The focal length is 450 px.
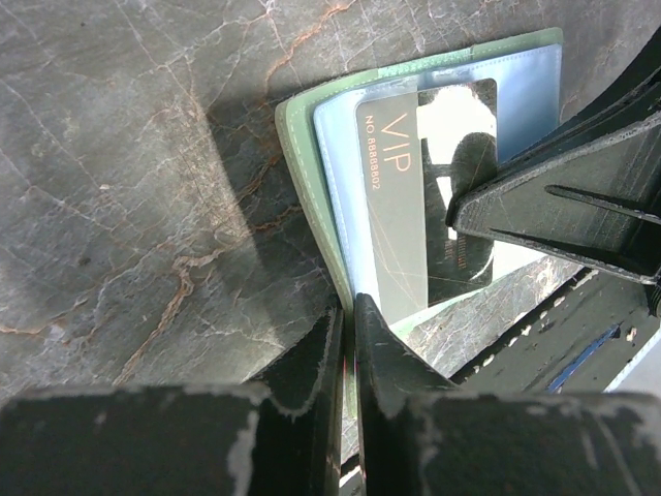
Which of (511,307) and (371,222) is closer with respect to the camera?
(371,222)

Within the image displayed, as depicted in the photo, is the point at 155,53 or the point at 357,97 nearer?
the point at 155,53

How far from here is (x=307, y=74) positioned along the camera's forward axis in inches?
5.34

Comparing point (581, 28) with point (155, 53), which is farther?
point (581, 28)

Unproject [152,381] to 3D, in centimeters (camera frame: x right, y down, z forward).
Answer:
(-5.2, 3.9, 13.3)

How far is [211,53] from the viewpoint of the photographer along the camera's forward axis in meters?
0.119

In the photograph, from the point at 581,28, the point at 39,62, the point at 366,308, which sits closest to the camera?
the point at 39,62

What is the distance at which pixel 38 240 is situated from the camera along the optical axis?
109 millimetres

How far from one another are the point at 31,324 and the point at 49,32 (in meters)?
0.068

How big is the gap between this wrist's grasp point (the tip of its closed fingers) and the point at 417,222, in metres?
0.040

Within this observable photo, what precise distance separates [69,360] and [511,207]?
15.0 cm

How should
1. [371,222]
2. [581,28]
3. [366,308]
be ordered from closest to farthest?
[366,308] → [371,222] → [581,28]

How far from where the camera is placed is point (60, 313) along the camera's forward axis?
115 millimetres

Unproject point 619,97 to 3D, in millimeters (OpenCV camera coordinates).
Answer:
(108, -56, 160)

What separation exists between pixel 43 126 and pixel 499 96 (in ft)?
0.496

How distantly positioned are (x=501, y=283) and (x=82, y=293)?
0.182 metres

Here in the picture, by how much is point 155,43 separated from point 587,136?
141mm

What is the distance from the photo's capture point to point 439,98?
153 mm

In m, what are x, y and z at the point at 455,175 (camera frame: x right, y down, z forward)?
(0.047, -0.027, 0.164)

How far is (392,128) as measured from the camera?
146mm

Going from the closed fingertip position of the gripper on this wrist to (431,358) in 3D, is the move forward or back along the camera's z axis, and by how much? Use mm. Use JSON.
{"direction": "forward", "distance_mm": 54}

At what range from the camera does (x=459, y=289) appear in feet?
0.601

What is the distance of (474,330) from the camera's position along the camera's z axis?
0.713ft

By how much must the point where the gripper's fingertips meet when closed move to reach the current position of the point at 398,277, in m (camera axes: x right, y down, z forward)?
(0.019, -0.008, 0.015)

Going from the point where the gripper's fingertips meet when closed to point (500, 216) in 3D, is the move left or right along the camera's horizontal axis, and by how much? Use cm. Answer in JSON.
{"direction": "right", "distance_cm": 5.8}

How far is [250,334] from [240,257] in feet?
0.087

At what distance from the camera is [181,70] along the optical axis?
0.117 m
